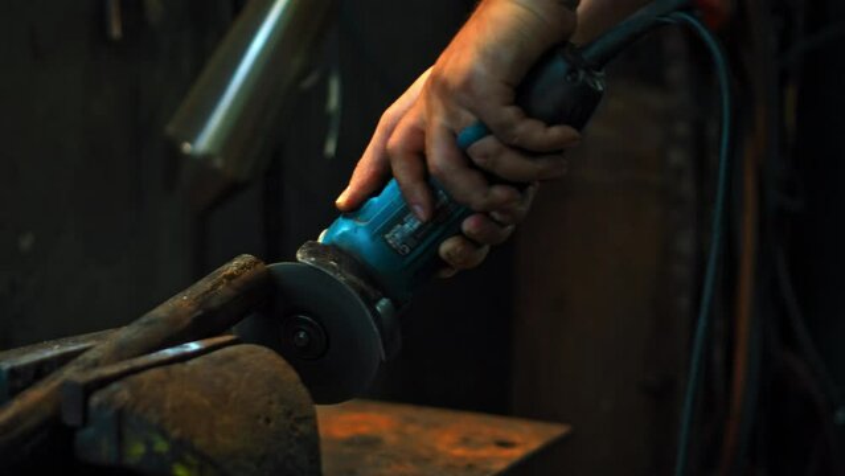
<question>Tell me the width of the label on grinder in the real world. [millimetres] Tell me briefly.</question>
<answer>The span of the label on grinder from edge to edge is 30 millimetres.</answer>
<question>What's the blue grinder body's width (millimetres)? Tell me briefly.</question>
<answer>The real-world width of the blue grinder body is close to 57 millimetres.</answer>
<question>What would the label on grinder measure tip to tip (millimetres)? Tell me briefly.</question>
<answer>The longest visible dimension of the label on grinder is 59 millimetres.</answer>
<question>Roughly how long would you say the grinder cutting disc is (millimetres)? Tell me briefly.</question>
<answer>The real-world length of the grinder cutting disc comes to approximately 111 millimetres.</answer>
